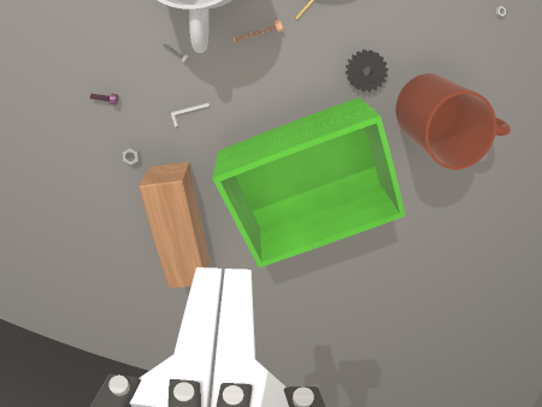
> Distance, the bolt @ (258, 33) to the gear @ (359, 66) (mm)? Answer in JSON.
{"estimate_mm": 98}
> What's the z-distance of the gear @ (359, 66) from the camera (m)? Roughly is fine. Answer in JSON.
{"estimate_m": 0.34}
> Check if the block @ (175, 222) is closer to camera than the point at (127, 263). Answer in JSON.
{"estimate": true}
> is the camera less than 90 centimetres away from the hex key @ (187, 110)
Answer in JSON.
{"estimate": true}
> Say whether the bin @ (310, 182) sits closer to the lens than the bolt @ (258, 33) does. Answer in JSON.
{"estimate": false}
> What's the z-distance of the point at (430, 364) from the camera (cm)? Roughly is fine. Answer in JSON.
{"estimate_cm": 58}
